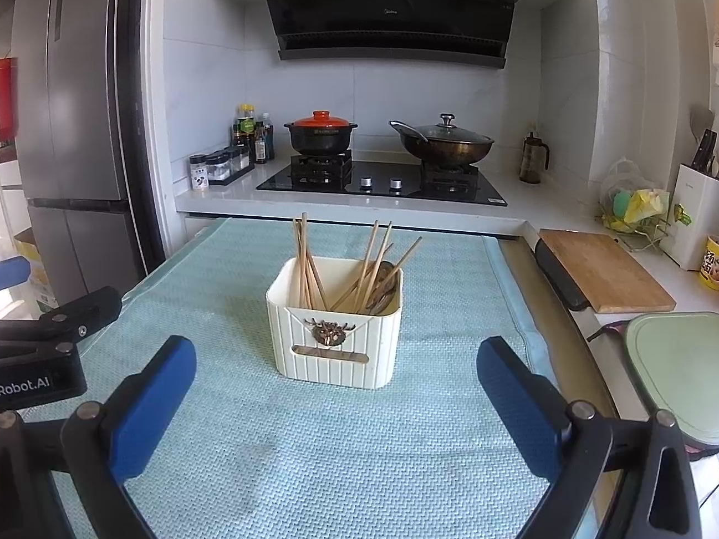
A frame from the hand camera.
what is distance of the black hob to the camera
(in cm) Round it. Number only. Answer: 111
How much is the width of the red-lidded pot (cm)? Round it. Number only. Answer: 20
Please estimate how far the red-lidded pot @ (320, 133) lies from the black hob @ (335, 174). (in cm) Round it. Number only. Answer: 14
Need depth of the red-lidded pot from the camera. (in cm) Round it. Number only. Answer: 106
